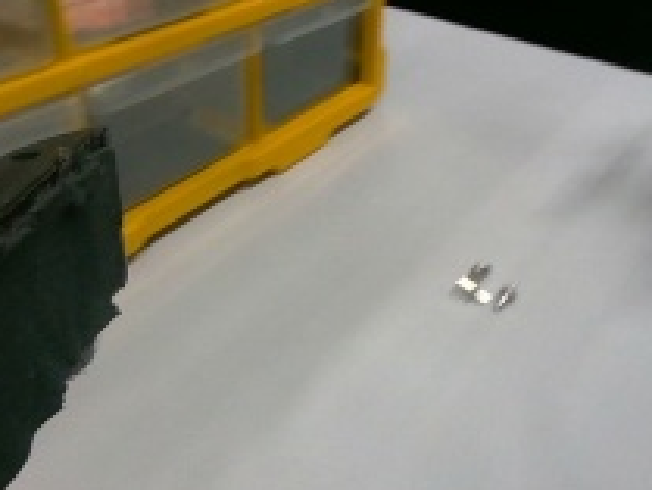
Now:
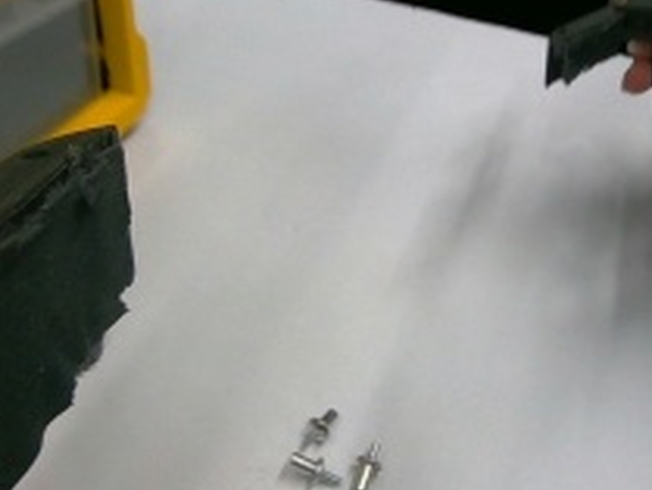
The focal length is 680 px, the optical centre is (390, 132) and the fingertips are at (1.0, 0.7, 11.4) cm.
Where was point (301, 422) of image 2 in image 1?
[466, 269]
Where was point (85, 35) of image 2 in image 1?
[348, 45]
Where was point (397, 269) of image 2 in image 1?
[540, 208]
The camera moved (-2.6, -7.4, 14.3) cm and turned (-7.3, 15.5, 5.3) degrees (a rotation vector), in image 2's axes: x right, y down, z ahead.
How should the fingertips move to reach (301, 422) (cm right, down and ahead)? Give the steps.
In image 1: (466, 269)
Lens distortion: small
Without the rotation = (466, 269) rotated by (7.3, -15.5, -5.3) degrees = (289, 182)
Shift in y = 182 − 422 = -240 px
Pixels from centre = 182 − 132 = 50 px
Depth = (focal length × move down − pixels from centre × move ahead) / shift = (680 × (-7.4) − 50 × 14.3) / (-240) = (-5032 − 715) / (-240) = -5747 / (-240) = 23.9 cm
Right of the camera = (x − centre x) × depth / focal length = (301 − 390) × 23.9 / 680 = -3.1 cm
Down from the camera = (y − centre y) × depth / focal length = (422 − 132) × 23.9 / 680 = 10.2 cm
From the fingertips = (right, down, depth) − fingertips = (-3.1, 10.2, 23.9) − (1.0, 0.7, 11.4) = (-4.1, 9.5, 12.5) cm
Between the fingers? no
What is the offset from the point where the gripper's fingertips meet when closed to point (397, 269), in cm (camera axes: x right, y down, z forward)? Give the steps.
In image 1: (540, 208)
Lens distortion: small
Without the rotation = (540, 208) rotated by (7.3, -15.5, -5.3) degrees = (356, 115)
Shift in y = 115 − 269 = -154 px
Pixels from centre = 115 − 132 = -17 px
Depth = (focal length × move down − pixels from centre × move ahead) / shift = (680 × (-7.4) − (-17) × 14.3) / (-154) = (-5032 − (-243.1)) / (-154) = -4788.9 / (-154) = 31.1 cm
Right of the camera = (x − centre x) × depth / focal length = (397 − 390) × 31.1 / 680 = 0.3 cm
Down from the camera = (y − centre y) × depth / focal length = (269 − 132) × 31.1 / 680 = 6.3 cm
From the fingertips = (right, down, depth) − fingertips = (0.3, 6.3, 31.1) − (1.0, 0.7, 11.4) = (-0.7, 5.6, 19.7) cm
Between the fingers? no
